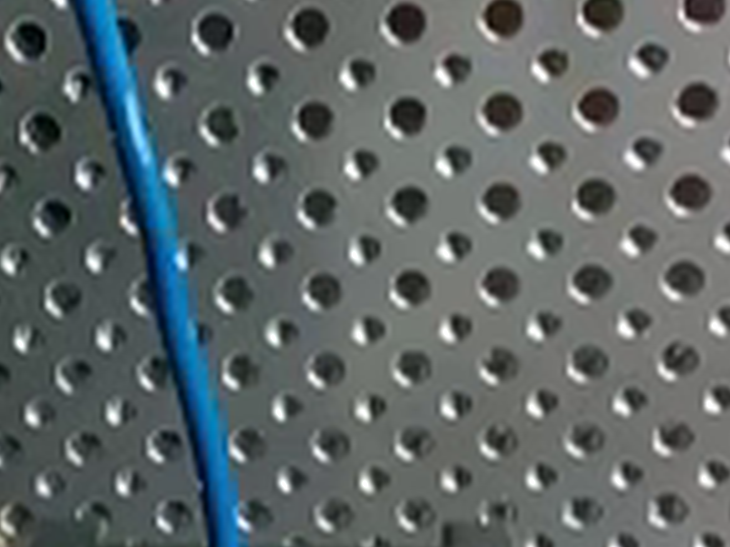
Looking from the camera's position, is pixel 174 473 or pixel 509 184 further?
pixel 174 473

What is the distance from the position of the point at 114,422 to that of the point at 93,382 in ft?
0.039

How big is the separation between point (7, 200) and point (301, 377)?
7.9 centimetres

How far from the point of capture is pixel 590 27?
0.326 m

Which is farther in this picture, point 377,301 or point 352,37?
point 377,301

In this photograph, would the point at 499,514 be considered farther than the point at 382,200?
Yes

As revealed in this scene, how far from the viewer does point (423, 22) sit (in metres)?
0.326

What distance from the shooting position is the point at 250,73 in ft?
1.080

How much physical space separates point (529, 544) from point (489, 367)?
1.91 inches

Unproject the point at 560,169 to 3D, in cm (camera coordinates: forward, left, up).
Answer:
(33.6, -4.2, 2.2)

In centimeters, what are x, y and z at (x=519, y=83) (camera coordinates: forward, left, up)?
(32.9, -3.2, 4.0)

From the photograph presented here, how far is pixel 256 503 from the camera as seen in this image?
1.233ft

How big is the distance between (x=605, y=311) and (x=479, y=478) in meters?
0.052

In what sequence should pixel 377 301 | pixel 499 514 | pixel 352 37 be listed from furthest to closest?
pixel 499 514 → pixel 377 301 → pixel 352 37

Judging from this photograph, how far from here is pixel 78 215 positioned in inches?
13.45

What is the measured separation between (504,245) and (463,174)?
0.019 m

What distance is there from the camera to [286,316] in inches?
13.84

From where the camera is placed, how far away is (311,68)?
1.076 ft

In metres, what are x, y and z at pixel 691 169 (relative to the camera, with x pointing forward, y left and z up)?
(0.336, -0.070, 0.022)

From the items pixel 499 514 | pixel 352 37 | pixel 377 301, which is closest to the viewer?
pixel 352 37

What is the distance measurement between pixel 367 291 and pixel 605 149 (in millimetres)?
61

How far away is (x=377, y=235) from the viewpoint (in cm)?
34.3

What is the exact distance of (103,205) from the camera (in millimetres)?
341
